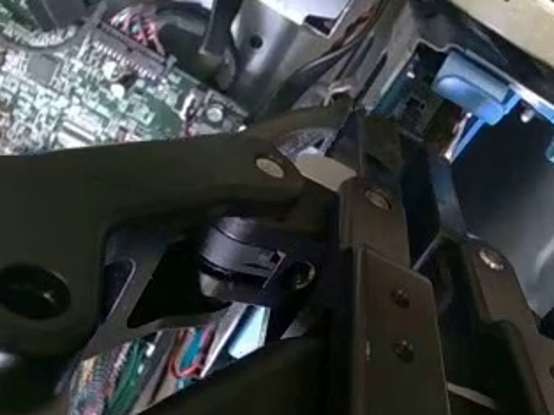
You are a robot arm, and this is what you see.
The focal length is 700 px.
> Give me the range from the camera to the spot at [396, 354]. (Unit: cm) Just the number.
8.1
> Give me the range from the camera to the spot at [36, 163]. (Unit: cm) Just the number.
8.7
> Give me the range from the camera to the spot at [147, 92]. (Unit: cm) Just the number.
30.7
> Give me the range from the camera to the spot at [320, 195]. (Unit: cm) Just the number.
12.1
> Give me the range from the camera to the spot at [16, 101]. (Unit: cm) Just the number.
31.7
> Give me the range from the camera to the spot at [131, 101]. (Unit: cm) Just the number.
31.0
